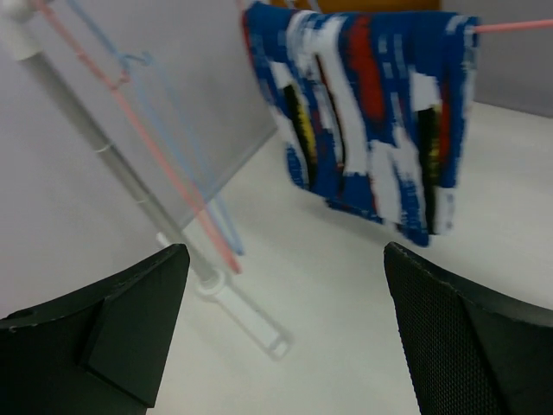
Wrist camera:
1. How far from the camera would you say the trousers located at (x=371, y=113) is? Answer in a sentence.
The camera is 12.8 inches from the trousers located at (x=371, y=113).
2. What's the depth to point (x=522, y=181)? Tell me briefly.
21.3 inches, roughly.
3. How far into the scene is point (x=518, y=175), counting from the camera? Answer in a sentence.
The camera is 21.6 inches from point (x=518, y=175).
